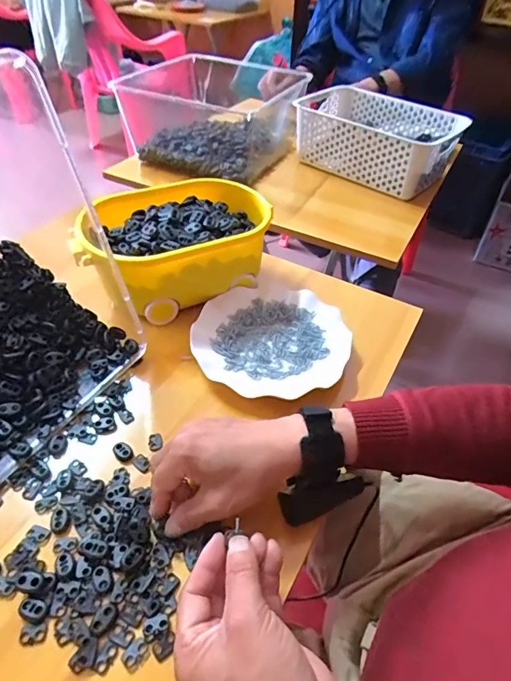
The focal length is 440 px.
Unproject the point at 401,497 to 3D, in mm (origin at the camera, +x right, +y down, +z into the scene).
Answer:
(154, 164, 450)

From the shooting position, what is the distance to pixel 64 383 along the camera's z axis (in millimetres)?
466

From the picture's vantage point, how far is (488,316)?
1.423 metres

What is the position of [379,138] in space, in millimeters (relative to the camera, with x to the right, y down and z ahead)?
(228, -367, 785)

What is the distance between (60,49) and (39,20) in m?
0.154

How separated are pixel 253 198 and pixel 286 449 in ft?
1.261

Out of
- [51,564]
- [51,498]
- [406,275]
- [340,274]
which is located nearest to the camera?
[51,564]

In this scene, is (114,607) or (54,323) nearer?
(114,607)

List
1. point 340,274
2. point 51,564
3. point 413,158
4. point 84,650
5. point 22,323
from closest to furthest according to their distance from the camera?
point 84,650 < point 51,564 < point 22,323 < point 413,158 < point 340,274

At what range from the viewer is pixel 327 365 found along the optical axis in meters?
0.494

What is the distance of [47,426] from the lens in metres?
0.434

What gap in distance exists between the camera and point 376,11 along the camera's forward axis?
50.23 inches

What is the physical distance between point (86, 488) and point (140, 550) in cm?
8.4

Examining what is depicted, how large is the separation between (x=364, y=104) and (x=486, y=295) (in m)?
0.843

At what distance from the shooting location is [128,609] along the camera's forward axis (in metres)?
0.333

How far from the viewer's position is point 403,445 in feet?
1.157

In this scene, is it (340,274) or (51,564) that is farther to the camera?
(340,274)

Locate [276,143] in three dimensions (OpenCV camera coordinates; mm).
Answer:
(49, -429, 946)

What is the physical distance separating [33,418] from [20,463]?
4.4 cm

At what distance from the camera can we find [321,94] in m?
0.919

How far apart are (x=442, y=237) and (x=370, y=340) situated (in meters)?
1.182

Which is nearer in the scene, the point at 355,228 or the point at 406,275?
the point at 355,228

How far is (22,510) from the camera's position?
38.8cm
